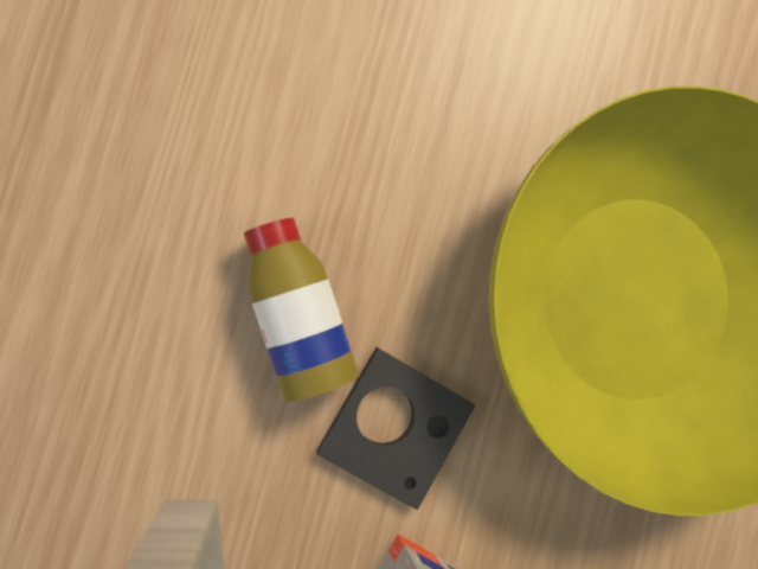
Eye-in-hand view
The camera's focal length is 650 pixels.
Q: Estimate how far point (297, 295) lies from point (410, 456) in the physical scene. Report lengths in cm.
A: 12.4 centimeters.
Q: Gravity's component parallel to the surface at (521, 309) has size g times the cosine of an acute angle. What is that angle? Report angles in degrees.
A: 57 degrees.
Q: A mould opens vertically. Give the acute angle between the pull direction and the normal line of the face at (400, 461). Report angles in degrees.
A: 0 degrees.
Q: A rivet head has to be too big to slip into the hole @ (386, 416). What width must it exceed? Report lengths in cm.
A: 3.5 centimeters.
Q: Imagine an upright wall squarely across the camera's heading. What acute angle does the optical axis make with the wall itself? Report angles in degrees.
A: 10 degrees.
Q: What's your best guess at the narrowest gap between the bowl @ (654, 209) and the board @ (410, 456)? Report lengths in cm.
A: 3.4 centimeters.
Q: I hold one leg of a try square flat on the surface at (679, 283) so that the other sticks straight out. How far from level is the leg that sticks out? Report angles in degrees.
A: 90 degrees.
